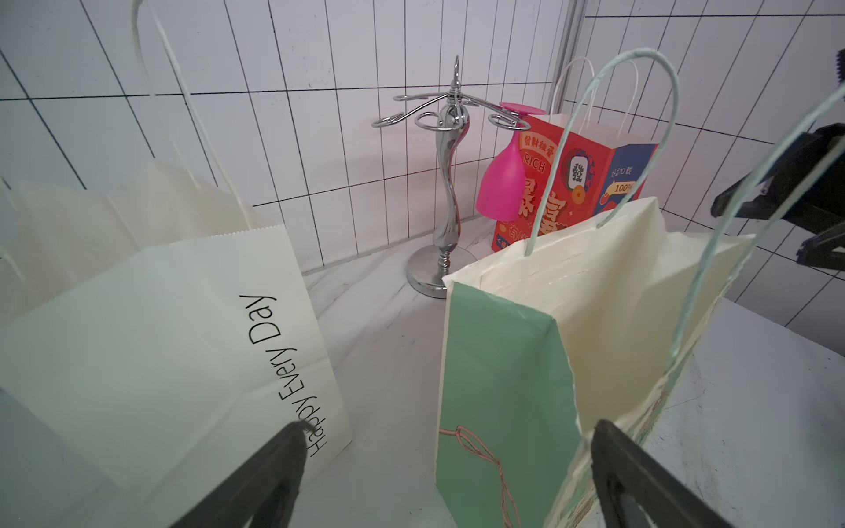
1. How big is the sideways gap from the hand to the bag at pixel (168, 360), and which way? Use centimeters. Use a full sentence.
Measured sideways from the fingers, the position of the bag at pixel (168, 360) is 15.1 centimeters to the left.
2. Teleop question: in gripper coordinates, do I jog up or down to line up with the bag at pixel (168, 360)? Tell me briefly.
Go down.
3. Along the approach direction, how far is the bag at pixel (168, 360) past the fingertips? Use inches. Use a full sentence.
Along where the gripper points, the separation between its tips and the bag at pixel (168, 360) is 2.5 inches.
